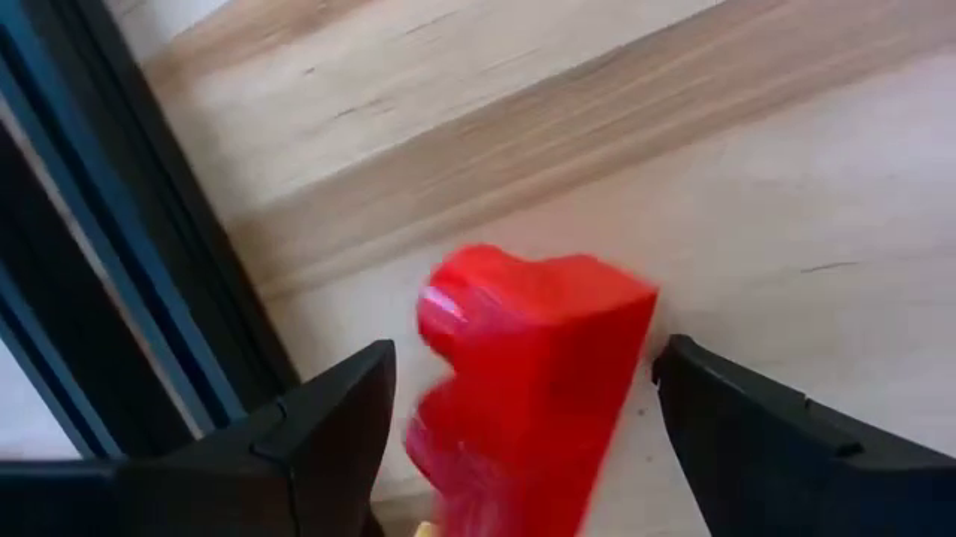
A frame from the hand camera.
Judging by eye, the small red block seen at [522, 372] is 84 millimetres from the camera.
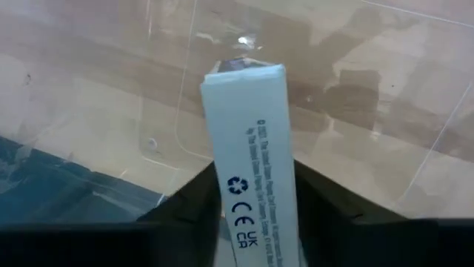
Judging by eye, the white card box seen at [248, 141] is 72 millimetres from the camera.
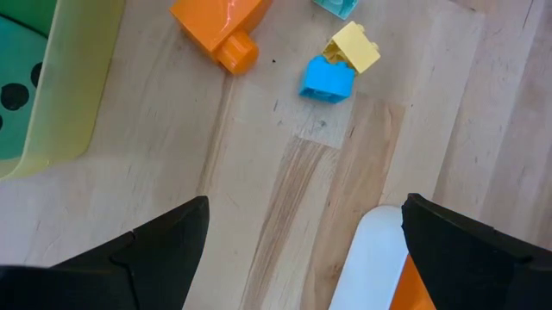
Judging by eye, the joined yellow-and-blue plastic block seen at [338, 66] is 187 millimetres from the camera.
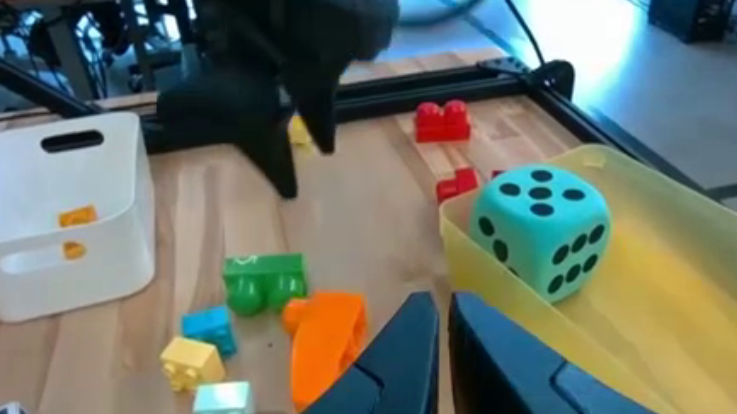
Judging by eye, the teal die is 384 millimetres from the camera.
